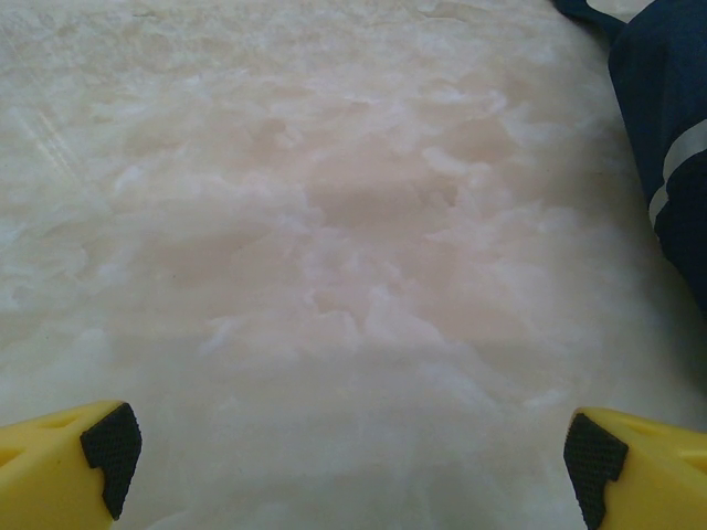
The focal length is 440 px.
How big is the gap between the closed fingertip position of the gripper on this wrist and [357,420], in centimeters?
5.5

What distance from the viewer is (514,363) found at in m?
0.156

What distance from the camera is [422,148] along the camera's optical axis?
0.739 feet

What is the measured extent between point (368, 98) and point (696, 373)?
20.1 cm

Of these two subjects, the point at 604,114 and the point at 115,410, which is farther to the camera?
the point at 604,114

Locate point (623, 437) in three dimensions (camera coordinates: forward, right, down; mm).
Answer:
(76, 49, 30)

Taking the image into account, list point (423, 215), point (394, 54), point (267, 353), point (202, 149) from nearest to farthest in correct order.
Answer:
1. point (267, 353)
2. point (423, 215)
3. point (202, 149)
4. point (394, 54)

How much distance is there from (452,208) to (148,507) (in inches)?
6.46

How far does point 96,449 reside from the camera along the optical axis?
0.081 metres

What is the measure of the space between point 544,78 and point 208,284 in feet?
0.752

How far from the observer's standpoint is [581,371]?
0.154m

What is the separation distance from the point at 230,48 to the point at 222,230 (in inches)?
6.34

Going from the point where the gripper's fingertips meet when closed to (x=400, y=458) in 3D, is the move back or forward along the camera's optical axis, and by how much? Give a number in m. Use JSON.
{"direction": "forward", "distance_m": 0.045}

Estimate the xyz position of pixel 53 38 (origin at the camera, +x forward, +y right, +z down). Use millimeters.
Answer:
(302, -206, -162)

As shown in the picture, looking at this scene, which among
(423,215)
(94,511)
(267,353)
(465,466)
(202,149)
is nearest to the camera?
(94,511)

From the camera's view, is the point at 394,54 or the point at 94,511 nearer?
the point at 94,511

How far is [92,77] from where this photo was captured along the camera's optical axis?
271 millimetres

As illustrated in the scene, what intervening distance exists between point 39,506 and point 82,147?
21.6 centimetres

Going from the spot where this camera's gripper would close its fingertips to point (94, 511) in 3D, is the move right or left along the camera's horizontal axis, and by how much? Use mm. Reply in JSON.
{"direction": "left", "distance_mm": 48}

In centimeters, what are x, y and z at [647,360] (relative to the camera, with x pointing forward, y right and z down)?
(15.6, 10.9, 3.3)

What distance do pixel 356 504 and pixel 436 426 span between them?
3.5 centimetres

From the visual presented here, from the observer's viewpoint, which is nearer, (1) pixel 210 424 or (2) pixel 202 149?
(1) pixel 210 424

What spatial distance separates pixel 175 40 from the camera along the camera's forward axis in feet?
0.973

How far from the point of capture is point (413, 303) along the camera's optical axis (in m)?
0.172

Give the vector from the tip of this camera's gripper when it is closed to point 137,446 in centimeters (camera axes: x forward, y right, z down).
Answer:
(0.3, -4.8, 0.6)

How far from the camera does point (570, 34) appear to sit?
29.0 centimetres

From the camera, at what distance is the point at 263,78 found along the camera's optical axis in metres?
0.266
